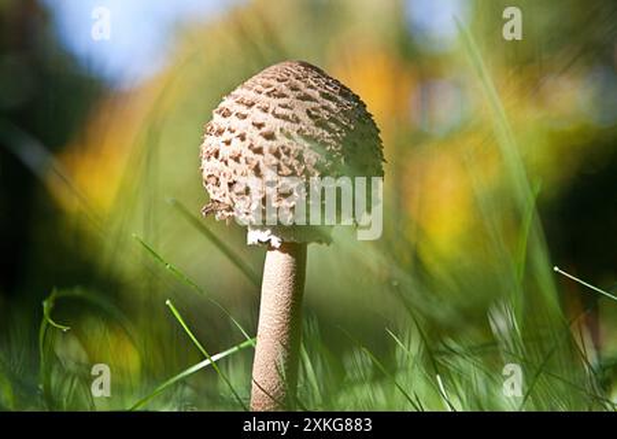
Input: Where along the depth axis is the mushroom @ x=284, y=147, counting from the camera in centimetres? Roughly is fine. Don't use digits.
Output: thirty-eight centimetres
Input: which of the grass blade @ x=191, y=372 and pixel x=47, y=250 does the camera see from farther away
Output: pixel x=47, y=250
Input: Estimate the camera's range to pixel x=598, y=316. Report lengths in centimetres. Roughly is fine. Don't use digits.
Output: fifty centimetres
